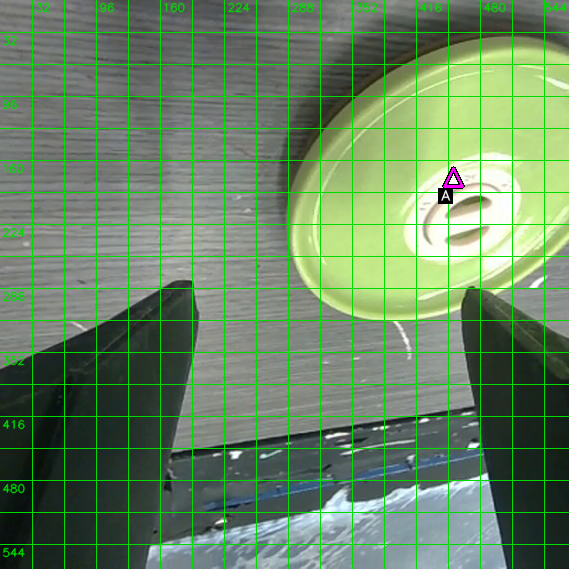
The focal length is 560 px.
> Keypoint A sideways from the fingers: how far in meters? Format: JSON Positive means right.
{"right_m": 0.04}
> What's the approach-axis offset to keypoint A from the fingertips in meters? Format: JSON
{"answer_m": 0.05}
